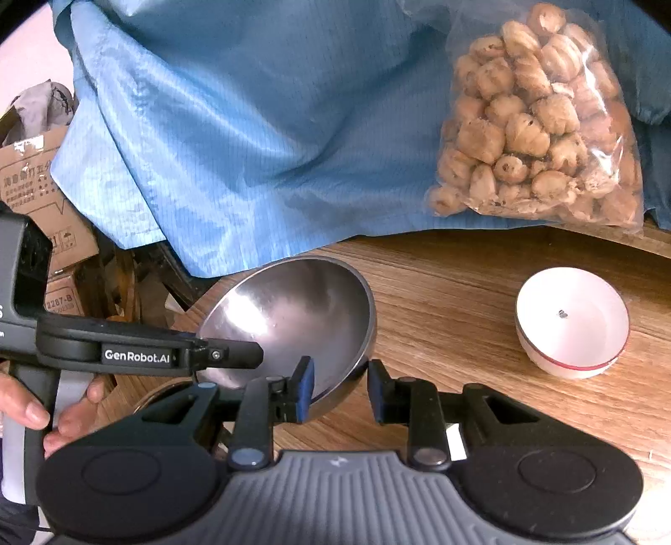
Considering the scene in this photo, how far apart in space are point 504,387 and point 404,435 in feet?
0.246

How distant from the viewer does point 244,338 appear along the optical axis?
7.79 inches

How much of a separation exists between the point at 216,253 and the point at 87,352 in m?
0.276

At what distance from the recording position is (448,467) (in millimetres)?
51

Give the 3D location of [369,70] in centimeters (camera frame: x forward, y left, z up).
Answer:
(24.7, -2.9, 21.4)

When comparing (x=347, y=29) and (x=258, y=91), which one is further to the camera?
(x=258, y=91)

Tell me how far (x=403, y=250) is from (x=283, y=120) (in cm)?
19.5

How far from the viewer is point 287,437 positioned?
0.671 feet

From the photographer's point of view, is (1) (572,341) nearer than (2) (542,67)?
No

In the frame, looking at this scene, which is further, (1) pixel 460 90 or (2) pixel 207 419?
(1) pixel 460 90

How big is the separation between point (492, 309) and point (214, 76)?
364 mm

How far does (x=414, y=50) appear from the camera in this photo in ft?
0.750

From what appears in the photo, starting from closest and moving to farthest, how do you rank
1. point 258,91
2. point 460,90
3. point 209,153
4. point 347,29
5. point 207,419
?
1. point 207,419
2. point 460,90
3. point 347,29
4. point 258,91
5. point 209,153

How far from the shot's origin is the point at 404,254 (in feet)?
1.026

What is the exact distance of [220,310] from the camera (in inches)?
7.75

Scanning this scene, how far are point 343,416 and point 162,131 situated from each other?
344 millimetres

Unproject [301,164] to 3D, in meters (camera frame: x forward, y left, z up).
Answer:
(0.345, 0.045, 0.149)

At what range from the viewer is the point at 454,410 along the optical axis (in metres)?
0.082

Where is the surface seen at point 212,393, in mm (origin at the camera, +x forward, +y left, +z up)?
(80, 36, -29)

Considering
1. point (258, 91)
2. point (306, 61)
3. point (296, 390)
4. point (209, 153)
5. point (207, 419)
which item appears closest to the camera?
point (207, 419)

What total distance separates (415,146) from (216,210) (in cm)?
24.7

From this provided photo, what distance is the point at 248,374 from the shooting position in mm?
182

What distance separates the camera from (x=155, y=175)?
28.6cm
